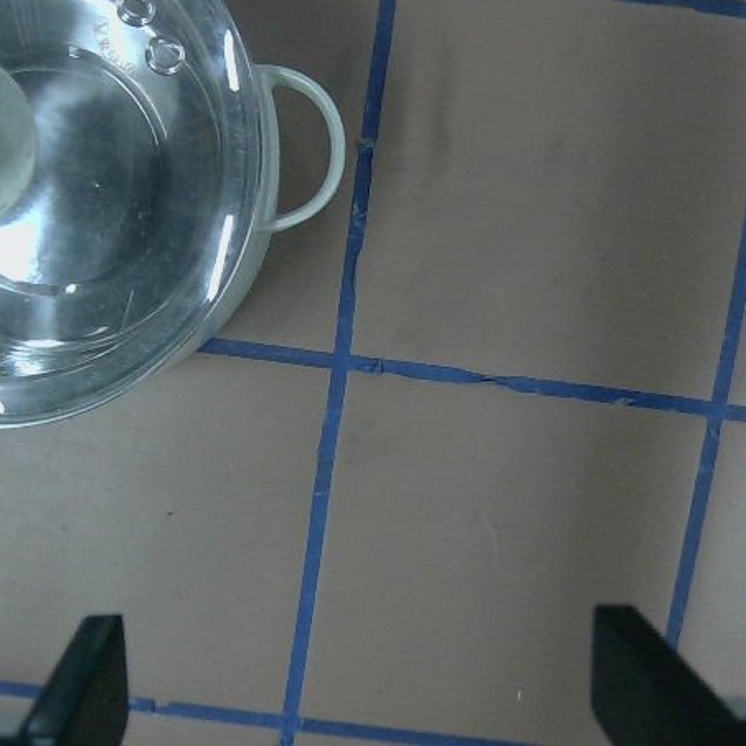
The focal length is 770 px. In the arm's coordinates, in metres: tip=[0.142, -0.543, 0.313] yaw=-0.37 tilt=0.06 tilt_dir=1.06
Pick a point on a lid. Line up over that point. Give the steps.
Lid: pixel (14, 139)
Spot straight below the gripper: (314, 418)
Offset right in the picture ≈ -0.114 m
Offset up in the picture ≈ 0.134 m
Picture right, in the arm's axes = (cos(yaw), sin(yaw)) = (cos(-0.37), sin(-0.37)) = (0.932, -0.362)
Picture up, in the arm's axes = (-sin(yaw), cos(yaw)) = (0.362, 0.932)
Move = offset right × picture right + offset up × picture up = -0.114 × (0.932, -0.362) + 0.134 × (0.362, 0.932) = (-0.058, 0.166) m
Target = tip + move = (0.142, -0.543) + (-0.058, 0.166) = (0.084, -0.377) m
Distance to move = √((-0.058)² + 0.166²) = 0.176 m
Lined up before moving (within 0.02 m)? 0.176 ≥ 0.02, so no
